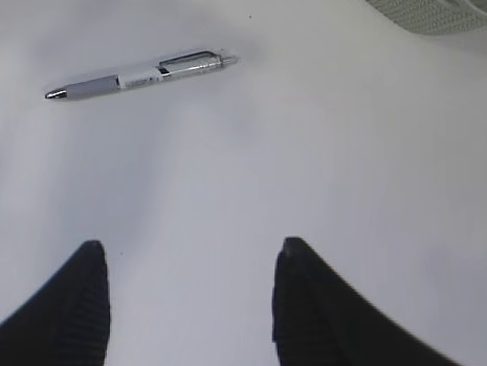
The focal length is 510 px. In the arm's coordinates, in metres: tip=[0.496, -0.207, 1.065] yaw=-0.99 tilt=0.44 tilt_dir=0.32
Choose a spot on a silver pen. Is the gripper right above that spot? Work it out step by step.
Silver pen: pixel (200, 63)
Spot straight below the gripper: (139, 179)
Gap right in the image ≈ 0.047 m
Gap up in the image ≈ 0.089 m
Image right, in the arm's axes = (cos(yaw), sin(yaw)) = (cos(-0.99), sin(-0.99)) = (0.549, -0.836)
Image up, in the arm's axes = (-sin(yaw), cos(yaw)) = (0.836, 0.549)
Move = gap right * image right + gap up * image up = 0.047 * (0.549, -0.836) + 0.089 * (0.836, 0.549) = (0.100, 0.010) m
New position = tip + move = (0.496, -0.207) + (0.100, 0.010) = (0.596, -0.197) m
Distance to move = sqrt(0.100^2 + 0.010^2) = 0.100 m
Lined up (within 0.02 m)? 0.100 >= 0.02, so no
